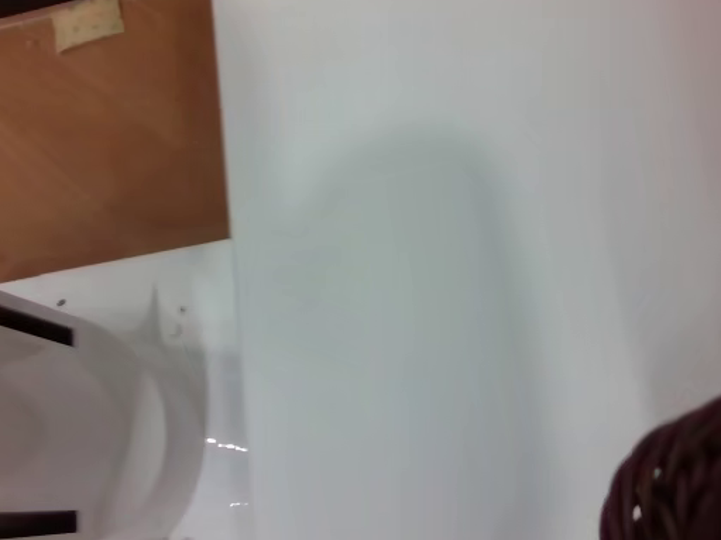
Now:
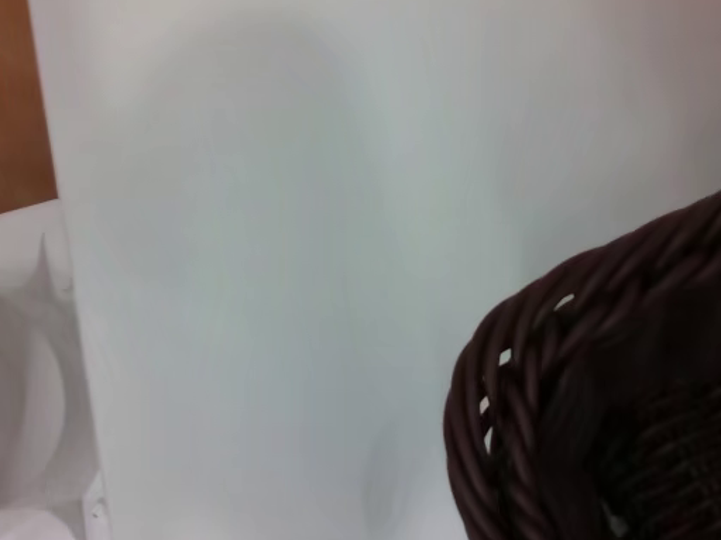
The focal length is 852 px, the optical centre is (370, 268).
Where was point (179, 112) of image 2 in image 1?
[343, 210]
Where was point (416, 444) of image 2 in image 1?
[541, 534]
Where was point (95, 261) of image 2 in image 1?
[259, 336]
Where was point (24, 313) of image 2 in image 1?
[136, 356]
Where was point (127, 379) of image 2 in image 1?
[280, 446]
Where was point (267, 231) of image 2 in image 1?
[414, 323]
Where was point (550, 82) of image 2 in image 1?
[685, 211]
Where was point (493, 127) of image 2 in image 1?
[628, 247]
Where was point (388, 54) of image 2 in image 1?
[535, 173]
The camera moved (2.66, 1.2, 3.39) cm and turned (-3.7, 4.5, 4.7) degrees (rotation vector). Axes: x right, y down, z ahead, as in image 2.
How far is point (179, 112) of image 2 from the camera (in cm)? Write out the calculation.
In image 1: (343, 210)
Lens distortion: small
With the camera's turn undone = (343, 210) rotated by (3.7, -4.5, -4.7) degrees = (268, 159)
Disparity in x = 268 - 179 = 89 px
Pixels from centre = 268 - 370 = -102 px
Depth = (focal length · move right - pixels from centre · move ahead) / disparity = (852 · 2.66 - (-102) · 3.39) / 89 = (2266.32 - (-345.78)) / 89 = 2612.1 / 89 = 29.3 cm
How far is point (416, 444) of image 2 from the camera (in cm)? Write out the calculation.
In image 1: (541, 534)
Lens distortion: small
With the camera's turn undone = (541, 534) rotated by (3.7, -4.5, -4.7) degrees = (488, 460)
Disparity in x = 488 - 416 = 72 px
Pixels from centre = 488 - 370 = 118 px
Depth = (focal length · move right - pixels from centre · move ahead) / disparity = (852 · 2.66 - 118 · 3.39) / 72 = (2266.32 - 400.02) / 72 = 1866.3 / 72 = 25.9 cm
